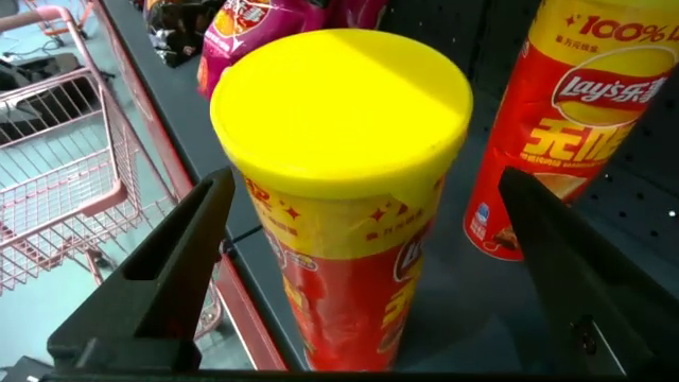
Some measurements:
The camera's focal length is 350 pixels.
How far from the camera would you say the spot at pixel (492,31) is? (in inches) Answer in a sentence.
In this image, the depth of the spot at pixel (492,31) is roughly 12.7 in.
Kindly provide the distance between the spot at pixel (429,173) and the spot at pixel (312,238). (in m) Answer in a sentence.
The distance of the spot at pixel (429,173) from the spot at pixel (312,238) is about 0.036 m.
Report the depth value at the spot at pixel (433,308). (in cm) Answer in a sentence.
The distance from the camera to the spot at pixel (433,308) is 26.7 cm.
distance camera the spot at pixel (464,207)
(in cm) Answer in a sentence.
From where the picture was taken, the spot at pixel (464,207) is about 32.8 cm away.
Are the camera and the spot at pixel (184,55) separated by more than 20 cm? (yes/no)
Yes
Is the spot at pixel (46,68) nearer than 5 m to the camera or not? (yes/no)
Yes
